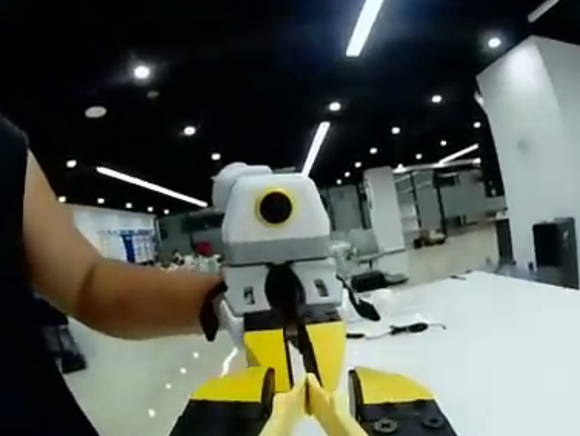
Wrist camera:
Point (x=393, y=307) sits 1400 mm from the camera.
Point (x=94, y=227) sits 5560 mm from the camera.
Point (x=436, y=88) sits 3579 mm from the camera.
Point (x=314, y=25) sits 2422 mm from the camera.
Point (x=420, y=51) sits 2800 mm from the camera.
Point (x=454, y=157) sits 5311 mm from the camera.
